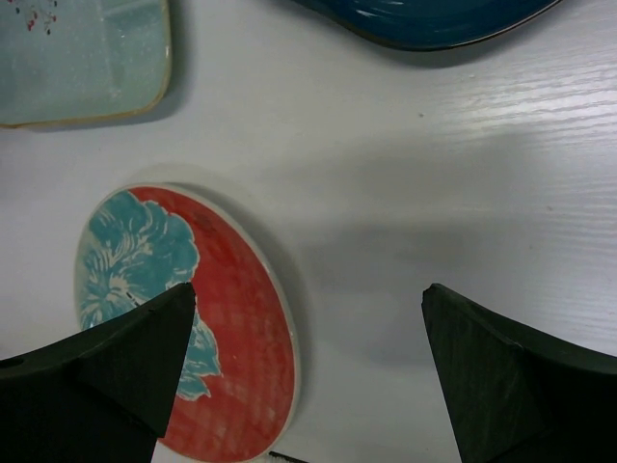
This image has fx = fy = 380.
Prompt: How far forward, along the gripper's axis, is the pale blue divided plate near [82, 60] from the tips of the jaws in meters?
Response: 0.202 m

Prompt: Is the pale blue divided plate near [82, 60] located on the left relative to the gripper in this image?
Response: Yes

